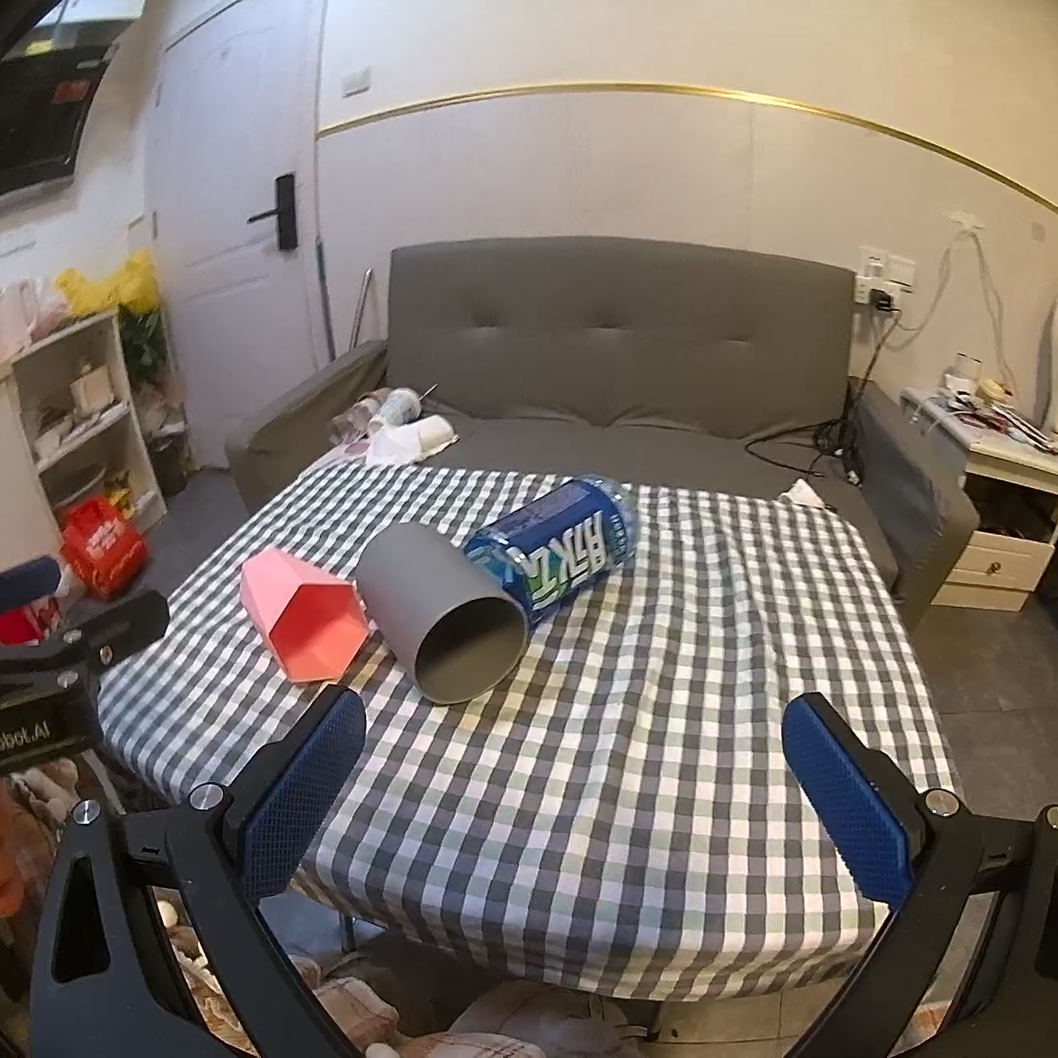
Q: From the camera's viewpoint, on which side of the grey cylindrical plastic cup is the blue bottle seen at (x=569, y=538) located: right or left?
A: right
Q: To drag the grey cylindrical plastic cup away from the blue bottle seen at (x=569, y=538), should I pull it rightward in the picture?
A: no
